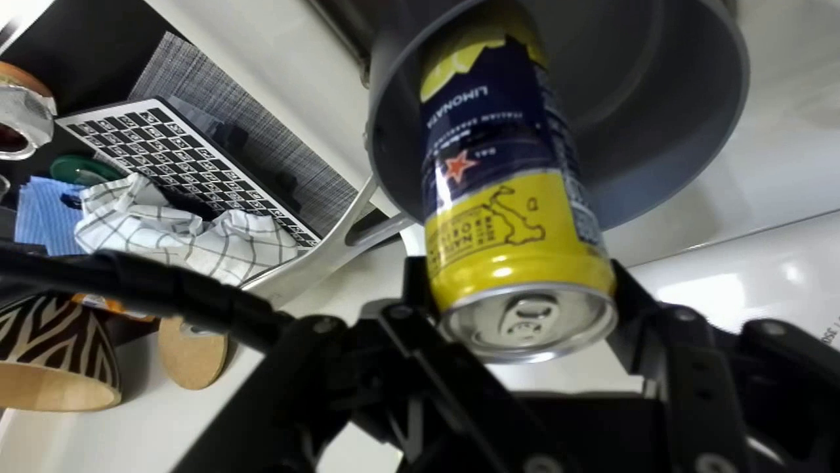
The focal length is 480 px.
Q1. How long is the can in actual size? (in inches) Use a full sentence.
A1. Measured end to end, the can is approximately 4.7in.

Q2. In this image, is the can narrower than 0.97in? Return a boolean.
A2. False

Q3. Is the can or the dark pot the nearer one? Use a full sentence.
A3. Between the can and the dark pot, the lens is nearest to the can.

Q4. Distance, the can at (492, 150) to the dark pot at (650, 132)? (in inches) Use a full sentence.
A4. Measured in 3D, the distance from the can to the dark pot is 6.1in.

